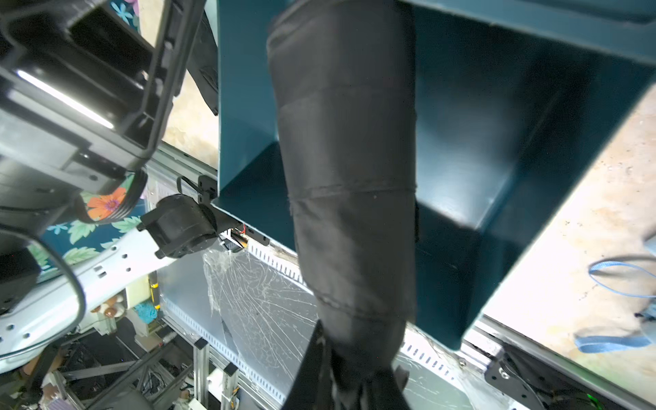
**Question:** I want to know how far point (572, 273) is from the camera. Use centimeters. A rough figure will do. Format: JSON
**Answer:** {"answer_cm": 27}

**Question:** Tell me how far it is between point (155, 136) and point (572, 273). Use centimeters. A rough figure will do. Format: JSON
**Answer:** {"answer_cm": 41}

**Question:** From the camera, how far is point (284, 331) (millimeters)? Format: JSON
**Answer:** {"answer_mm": 519}

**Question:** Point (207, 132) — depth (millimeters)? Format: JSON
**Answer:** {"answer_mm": 457}

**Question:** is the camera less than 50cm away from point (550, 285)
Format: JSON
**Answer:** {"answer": true}

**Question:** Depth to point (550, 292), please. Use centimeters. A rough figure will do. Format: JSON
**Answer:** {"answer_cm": 28}

